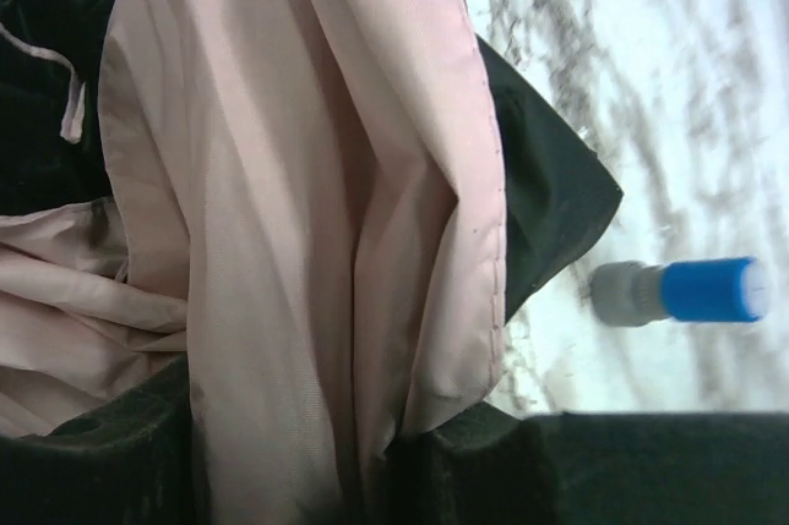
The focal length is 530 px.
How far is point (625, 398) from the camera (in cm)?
27.1
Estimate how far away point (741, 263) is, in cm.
21.6
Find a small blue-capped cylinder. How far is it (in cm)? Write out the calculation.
Location: (713, 290)
Edges: (714, 260), (714, 321)
Apparent size = 321 - 260 = 61 px
Real size ≈ 2.6 cm
Distance from the camera = focal length × real size / apparent size = 530 × 2.6 / 61 = 22.6 cm
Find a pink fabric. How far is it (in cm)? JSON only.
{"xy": [298, 119], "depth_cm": 7.5}
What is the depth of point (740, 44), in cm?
39.0
